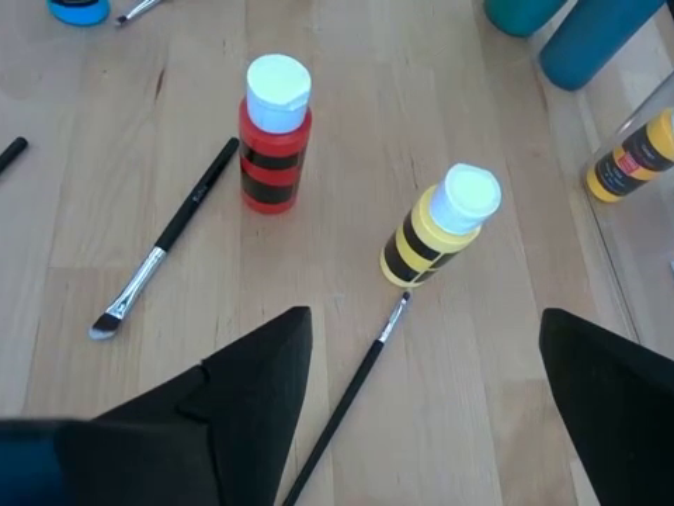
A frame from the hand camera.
Query: To widen the gap between the yellow striped bottle at (457, 204) and the red bottle at (275, 114) by nudging only the red bottle at (275, 114), which side of the red bottle at (275, 114) do you touch, left or right, in the camera's view?
Result: Right.
Query: If the yellow striped bottle at (457, 204) slides left in the image, does the sideways gap between it and the thin paintbrush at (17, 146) get smaller?
Result: Yes.
Query: If you slide a card upward over the picture from the bottom, which of the yellow striped bottle at (457, 204) or the red bottle at (275, 114) disappears sooner?
Result: The yellow striped bottle.
Query: If the image is cropped to the columns between its right edge and the red bottle at (275, 114)'s center, is the thin paintbrush's center inside the crop?
Result: No.
